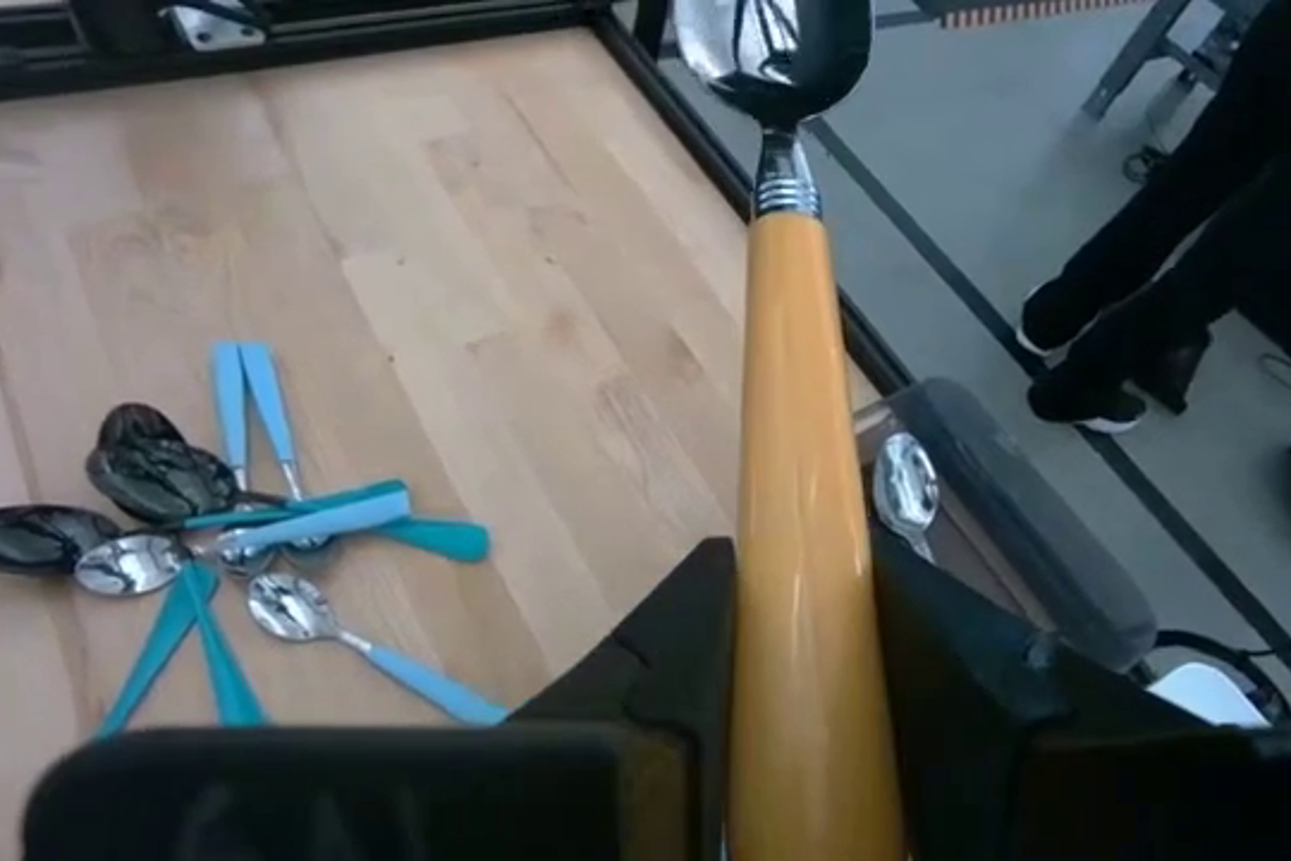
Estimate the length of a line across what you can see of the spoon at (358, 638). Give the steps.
Physical span ≈ 12.8 cm
Endpoints: (249, 588), (475, 692)
Span in the image = √((475 − 249)² + (692 − 588)²) = 249 px
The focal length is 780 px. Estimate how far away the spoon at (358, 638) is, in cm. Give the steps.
Depth = focal length × physical span / span in the image = 780 × 12.8 / 249 = 40.1 cm
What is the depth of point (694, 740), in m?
0.060
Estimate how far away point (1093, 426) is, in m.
1.824
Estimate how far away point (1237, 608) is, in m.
1.649
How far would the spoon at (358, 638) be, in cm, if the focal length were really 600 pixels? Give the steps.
Depth = focal length × physical span / span in the image = 600 × 12.8 / 249 = 30.8 cm
